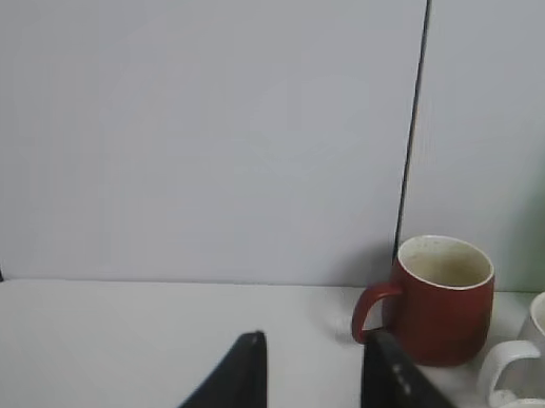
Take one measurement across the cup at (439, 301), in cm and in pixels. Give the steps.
Real size: about 9.1 cm
Endpoints: (382, 282), (489, 318)
Size in the image = sqrt((489 - 382)^2 + (318 - 282)^2) = 113 px
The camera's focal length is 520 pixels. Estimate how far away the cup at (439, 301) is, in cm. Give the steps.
Distance = focal length * real size / size in the image = 520 * 9.1 / 113 = 41.9 cm
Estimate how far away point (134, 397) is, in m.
0.401
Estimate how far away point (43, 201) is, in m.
0.482
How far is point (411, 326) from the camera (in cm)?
42.5
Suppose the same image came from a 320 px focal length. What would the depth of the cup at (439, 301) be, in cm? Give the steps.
Distance = focal length * real size / size in the image = 320 * 9.1 / 113 = 25.8 cm
